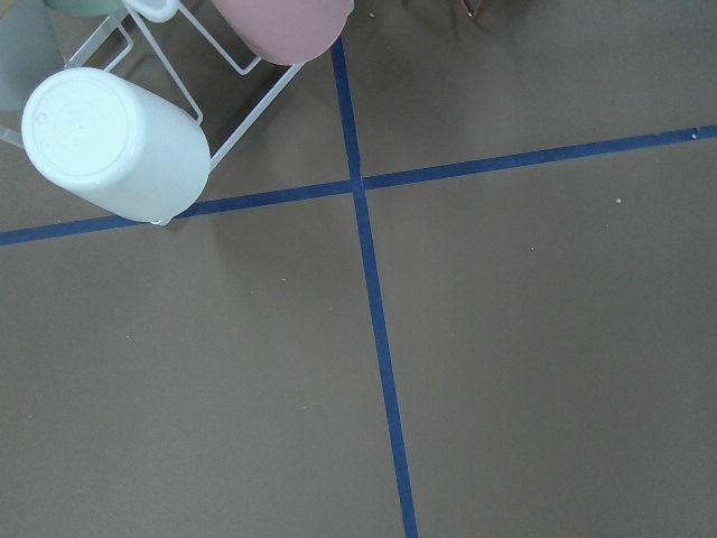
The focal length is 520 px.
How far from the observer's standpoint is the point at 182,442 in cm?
40.3

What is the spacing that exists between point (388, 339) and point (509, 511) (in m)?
0.164

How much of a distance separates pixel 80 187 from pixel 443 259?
10.01 inches

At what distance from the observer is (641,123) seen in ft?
1.320

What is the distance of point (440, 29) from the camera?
0.402m

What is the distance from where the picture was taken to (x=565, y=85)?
402 mm

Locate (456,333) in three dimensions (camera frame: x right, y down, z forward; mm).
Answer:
(75, 47, 403)

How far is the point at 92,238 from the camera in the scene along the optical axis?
40.2cm

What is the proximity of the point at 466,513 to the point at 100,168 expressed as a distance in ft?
1.152

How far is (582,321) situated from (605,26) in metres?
0.229

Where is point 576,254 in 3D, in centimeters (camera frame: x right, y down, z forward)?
(16.8, -1.3, 40.3)

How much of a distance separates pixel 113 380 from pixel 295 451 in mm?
150

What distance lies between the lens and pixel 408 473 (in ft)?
1.324

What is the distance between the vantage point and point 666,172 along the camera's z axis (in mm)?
403

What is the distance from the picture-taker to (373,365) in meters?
0.403

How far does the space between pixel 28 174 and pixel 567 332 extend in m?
0.434

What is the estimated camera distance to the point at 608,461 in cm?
40.4

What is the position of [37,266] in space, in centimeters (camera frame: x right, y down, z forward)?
(-24.8, -0.5, 40.1)
